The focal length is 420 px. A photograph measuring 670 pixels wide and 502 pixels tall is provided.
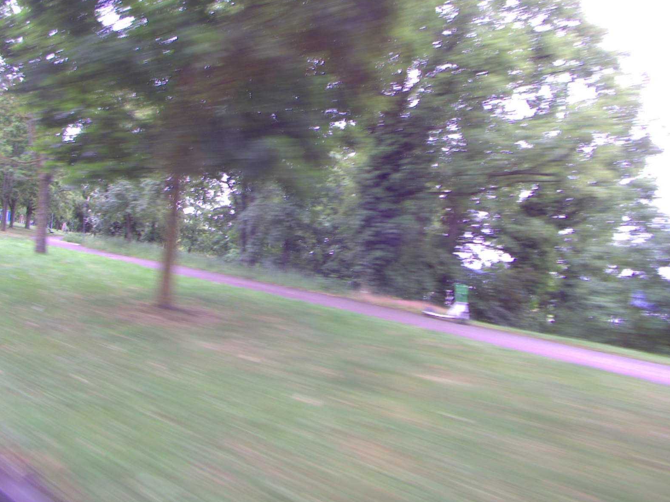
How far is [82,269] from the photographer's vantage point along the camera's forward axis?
1117 centimetres

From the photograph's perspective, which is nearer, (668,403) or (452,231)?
(668,403)

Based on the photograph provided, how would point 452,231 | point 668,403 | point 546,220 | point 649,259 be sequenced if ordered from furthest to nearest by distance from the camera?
point 546,220, point 452,231, point 649,259, point 668,403

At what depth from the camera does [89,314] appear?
20.0ft

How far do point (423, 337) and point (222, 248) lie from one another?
132ft

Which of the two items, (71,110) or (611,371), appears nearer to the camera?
(71,110)

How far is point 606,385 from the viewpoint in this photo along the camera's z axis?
5867mm

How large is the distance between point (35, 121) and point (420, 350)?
6491mm

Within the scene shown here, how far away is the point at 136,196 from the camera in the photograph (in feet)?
80.0

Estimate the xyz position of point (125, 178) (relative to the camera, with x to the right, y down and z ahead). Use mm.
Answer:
(-3401, -1138, 6704)

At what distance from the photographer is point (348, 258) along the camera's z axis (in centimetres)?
3063

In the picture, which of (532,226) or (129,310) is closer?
(129,310)

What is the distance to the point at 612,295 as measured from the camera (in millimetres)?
13790

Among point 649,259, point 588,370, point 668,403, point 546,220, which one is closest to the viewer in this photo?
point 668,403

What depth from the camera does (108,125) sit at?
19.5 feet

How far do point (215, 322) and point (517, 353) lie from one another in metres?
5.46

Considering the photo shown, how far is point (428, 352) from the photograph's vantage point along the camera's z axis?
264 inches

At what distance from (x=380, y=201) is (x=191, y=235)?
38.4 m

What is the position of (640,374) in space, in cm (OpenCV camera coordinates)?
(563, 220, 801)

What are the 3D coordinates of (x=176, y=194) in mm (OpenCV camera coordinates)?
(-2616, -895, 6841)

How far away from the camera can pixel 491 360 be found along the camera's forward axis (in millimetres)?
6597

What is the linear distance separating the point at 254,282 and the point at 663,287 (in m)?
14.2

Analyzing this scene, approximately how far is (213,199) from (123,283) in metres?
19.1
